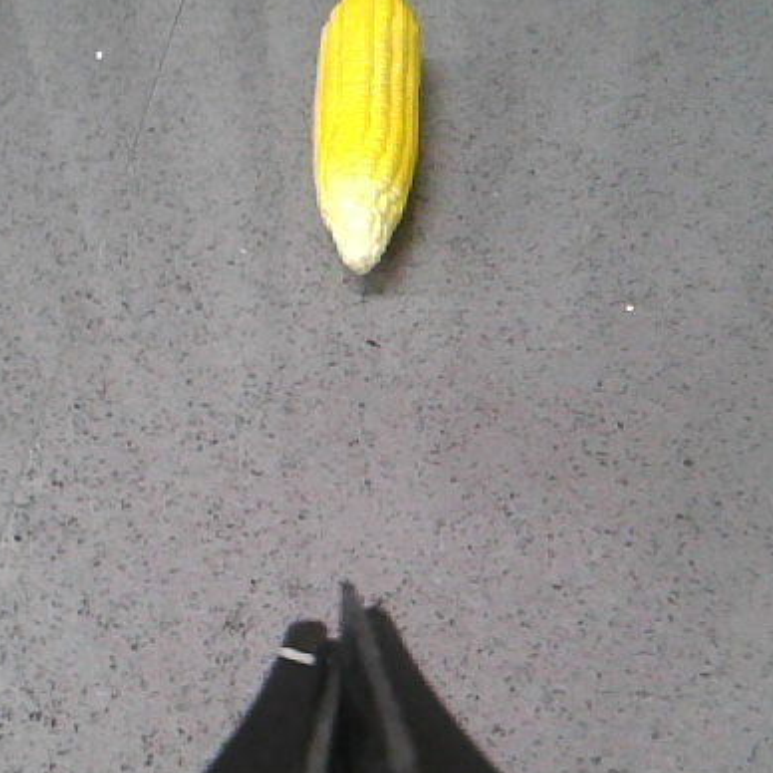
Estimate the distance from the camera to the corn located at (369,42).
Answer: 0.455 metres
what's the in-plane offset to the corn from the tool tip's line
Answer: 0.014 metres right / 0.076 metres up
